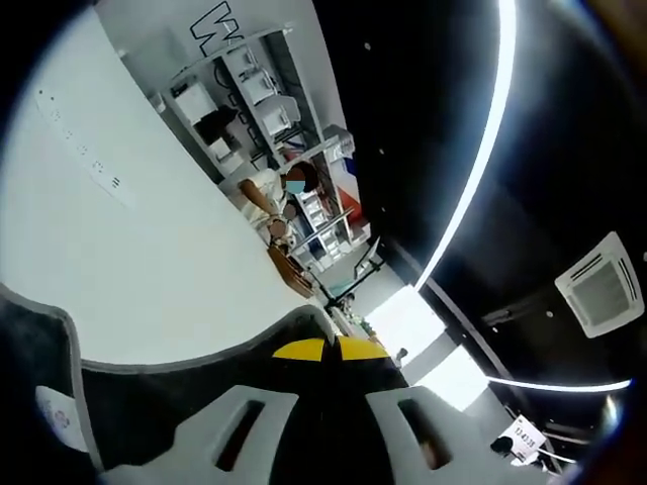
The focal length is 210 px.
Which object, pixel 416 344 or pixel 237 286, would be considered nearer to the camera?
pixel 237 286

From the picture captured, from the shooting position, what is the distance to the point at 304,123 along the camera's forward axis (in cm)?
236.8

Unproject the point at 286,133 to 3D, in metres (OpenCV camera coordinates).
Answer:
(-0.545, -1.464, 2.580)

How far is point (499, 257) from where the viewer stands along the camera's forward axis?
2.26 metres

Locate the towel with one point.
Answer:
(40,354)

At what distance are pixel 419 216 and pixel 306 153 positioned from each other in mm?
2176

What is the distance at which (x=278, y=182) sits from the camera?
1.49 m

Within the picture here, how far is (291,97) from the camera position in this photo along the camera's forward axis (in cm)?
171.0

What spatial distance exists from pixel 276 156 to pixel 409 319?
4.62m

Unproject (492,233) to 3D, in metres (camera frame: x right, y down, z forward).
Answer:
(2.174, -0.114, 2.182)

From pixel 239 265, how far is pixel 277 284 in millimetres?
303

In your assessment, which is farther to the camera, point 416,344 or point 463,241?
point 416,344

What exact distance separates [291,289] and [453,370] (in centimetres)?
522.4

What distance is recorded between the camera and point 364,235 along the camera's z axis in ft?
16.38

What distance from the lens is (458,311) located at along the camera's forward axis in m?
3.97

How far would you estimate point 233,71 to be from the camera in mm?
1243

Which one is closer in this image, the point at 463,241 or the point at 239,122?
the point at 239,122

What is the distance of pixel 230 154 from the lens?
80.98 inches
